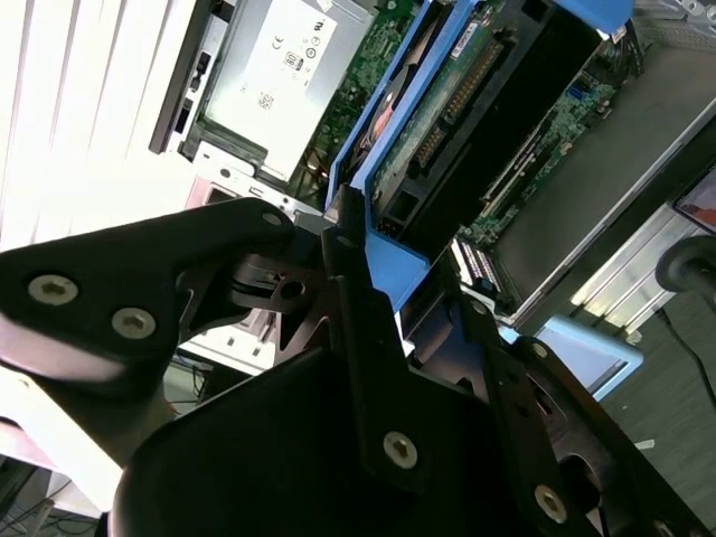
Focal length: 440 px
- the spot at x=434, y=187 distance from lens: 0.131 metres.
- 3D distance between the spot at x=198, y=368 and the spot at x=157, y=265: 1.517 metres.
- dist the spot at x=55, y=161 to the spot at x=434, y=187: 0.529 metres.
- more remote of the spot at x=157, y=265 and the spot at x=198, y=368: The spot at x=198, y=368.
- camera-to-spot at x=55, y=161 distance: 0.500 metres.
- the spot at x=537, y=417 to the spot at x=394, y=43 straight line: 0.414 metres.
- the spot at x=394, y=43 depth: 0.422 metres.
